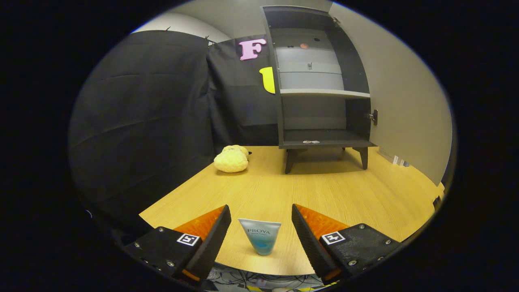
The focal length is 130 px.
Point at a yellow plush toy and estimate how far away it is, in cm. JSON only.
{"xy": [231, 161], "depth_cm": 47.6}
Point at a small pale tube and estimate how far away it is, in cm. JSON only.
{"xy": [260, 230], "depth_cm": 12.9}
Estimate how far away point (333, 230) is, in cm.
7.7
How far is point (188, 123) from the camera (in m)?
0.812
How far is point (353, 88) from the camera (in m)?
0.443
